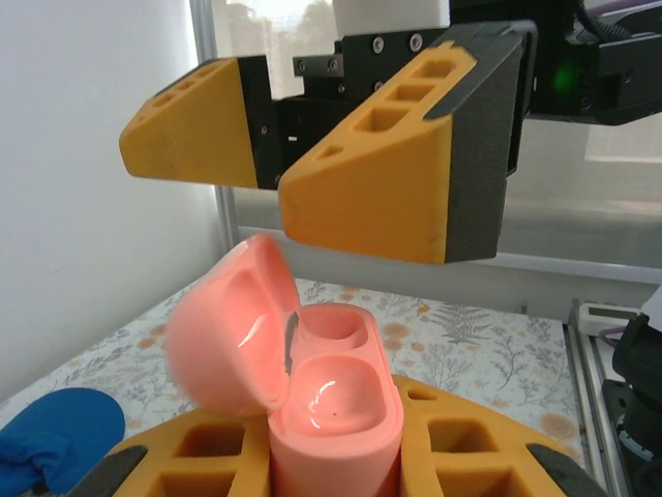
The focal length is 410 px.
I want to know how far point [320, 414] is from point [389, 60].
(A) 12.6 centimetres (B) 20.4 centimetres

(A) 12.6 centimetres

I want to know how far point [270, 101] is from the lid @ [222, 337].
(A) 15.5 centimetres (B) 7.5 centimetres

(A) 15.5 centimetres

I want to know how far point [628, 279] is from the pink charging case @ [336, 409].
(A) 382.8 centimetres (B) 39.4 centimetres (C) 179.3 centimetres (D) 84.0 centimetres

(D) 84.0 centimetres

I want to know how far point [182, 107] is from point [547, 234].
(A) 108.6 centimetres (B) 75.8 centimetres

(B) 75.8 centimetres

